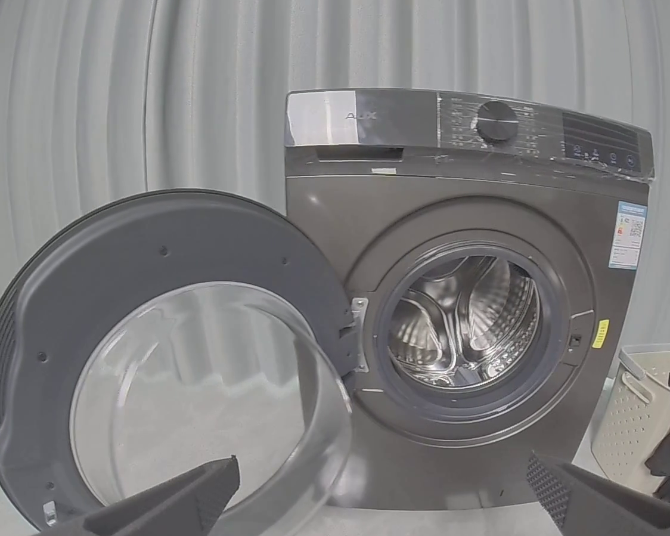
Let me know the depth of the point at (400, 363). It's 575 millimeters away.
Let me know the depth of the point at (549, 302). It's 424 millimeters away.
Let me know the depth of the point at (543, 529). It's 451 millimeters away.
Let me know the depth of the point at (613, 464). It's 516 millimeters away.
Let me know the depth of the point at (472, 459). It's 504 millimeters away.
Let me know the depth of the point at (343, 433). It's 322 millimeters away.
